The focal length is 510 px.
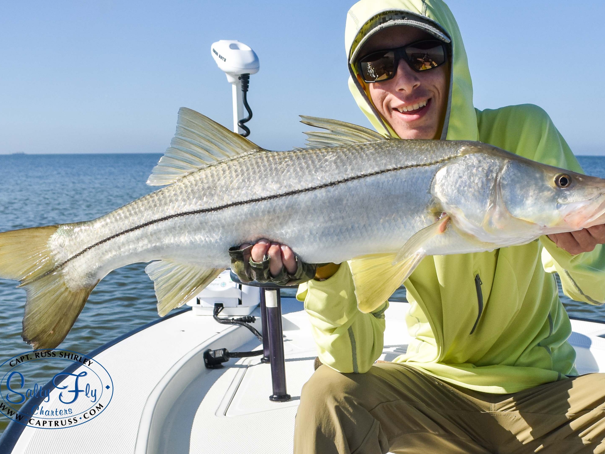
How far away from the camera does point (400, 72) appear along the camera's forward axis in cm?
258

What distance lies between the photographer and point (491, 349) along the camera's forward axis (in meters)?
2.64

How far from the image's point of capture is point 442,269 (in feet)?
8.41

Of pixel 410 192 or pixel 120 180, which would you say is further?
pixel 120 180

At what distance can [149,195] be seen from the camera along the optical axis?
2183mm

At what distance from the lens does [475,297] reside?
2562 millimetres

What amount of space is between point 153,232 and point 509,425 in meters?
1.87

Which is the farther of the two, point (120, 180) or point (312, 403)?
point (120, 180)

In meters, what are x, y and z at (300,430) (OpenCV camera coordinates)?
(-0.01, 0.88, 2.20)

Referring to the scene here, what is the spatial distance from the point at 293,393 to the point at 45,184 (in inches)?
1835

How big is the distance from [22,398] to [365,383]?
4849 millimetres

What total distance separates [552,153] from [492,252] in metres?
0.56

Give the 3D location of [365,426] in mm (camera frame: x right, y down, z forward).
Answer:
(275, 876, 2237)

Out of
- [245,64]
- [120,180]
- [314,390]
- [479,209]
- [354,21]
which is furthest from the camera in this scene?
[120,180]

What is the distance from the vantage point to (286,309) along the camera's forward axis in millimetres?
5333

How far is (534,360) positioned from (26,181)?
53.7 m

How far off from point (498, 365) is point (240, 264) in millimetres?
1429

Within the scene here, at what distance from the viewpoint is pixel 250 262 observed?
2066 mm

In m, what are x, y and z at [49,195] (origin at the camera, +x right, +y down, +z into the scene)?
(-15.53, -1.92, 31.35)

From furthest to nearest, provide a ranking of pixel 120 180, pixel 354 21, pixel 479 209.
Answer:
pixel 120 180 > pixel 354 21 > pixel 479 209

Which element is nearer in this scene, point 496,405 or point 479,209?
point 479,209

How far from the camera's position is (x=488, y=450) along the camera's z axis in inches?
97.0

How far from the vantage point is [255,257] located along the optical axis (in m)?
2.06
